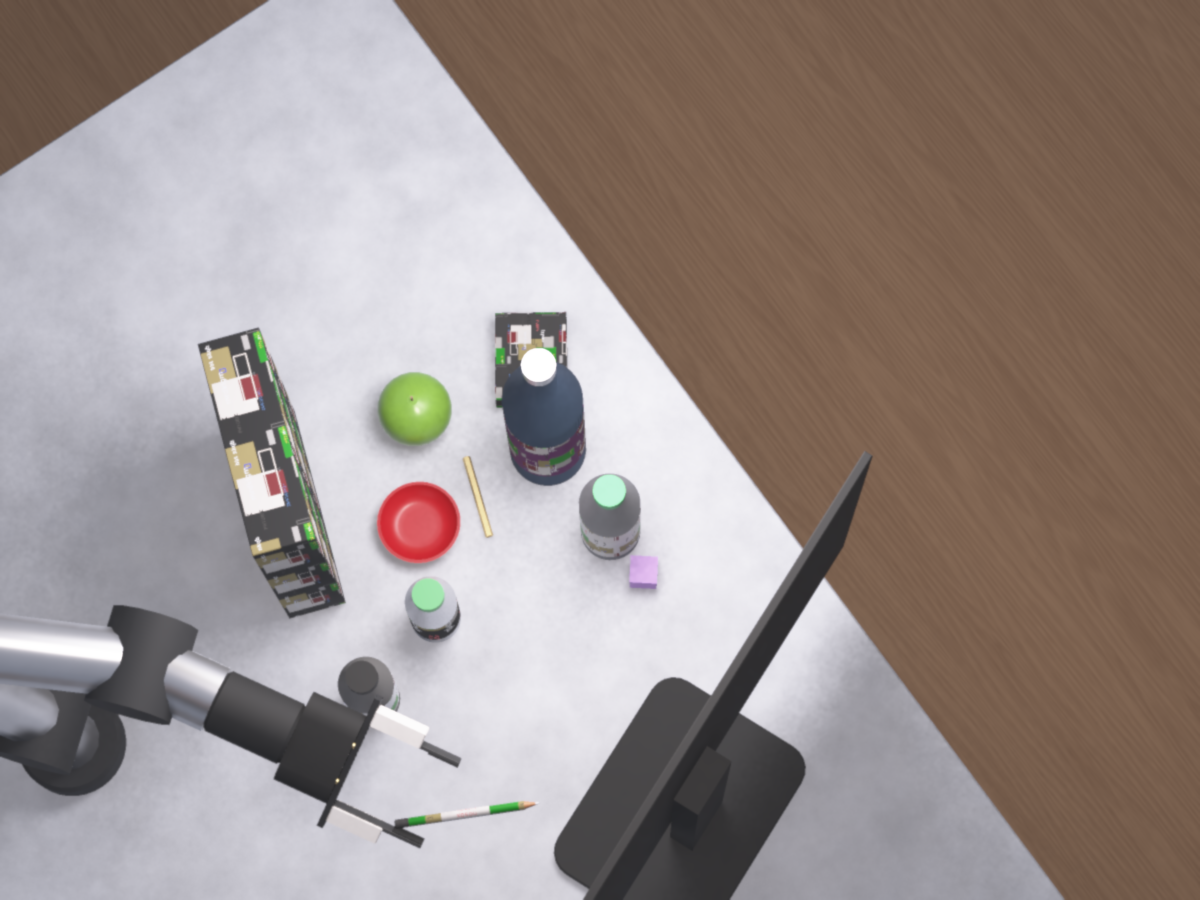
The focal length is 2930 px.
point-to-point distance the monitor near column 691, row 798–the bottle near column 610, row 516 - 0.32 m
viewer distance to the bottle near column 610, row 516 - 2.74 m
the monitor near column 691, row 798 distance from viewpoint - 2.53 m
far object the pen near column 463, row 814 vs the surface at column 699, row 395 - the surface at column 699, row 395
